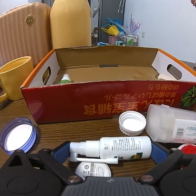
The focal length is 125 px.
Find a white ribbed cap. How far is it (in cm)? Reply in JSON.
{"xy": [132, 123], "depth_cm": 18.0}
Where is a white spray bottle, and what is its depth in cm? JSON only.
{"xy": [118, 149], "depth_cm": 12.9}
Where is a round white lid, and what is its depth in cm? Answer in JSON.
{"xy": [93, 171], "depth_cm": 12.8}
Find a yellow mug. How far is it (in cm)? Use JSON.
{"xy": [14, 78], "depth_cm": 20.0}
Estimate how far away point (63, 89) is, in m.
0.15
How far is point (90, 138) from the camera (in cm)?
17.4
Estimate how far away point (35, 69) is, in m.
0.18
